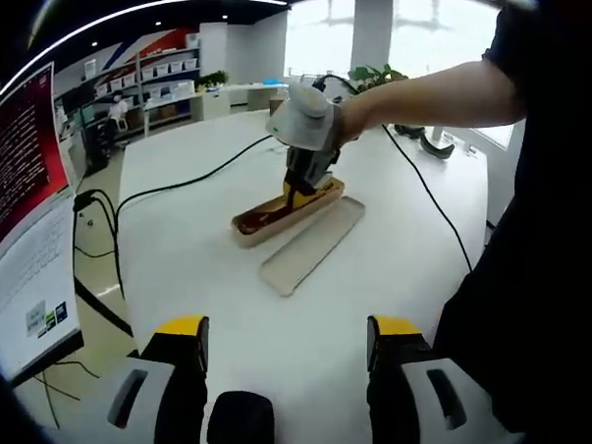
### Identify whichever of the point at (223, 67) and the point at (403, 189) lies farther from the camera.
the point at (223, 67)

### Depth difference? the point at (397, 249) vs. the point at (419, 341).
232mm

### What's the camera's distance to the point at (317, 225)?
339mm

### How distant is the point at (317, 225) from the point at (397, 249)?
138mm

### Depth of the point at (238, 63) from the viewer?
3420mm

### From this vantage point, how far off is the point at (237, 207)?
365mm

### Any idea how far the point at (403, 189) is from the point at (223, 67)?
4670mm

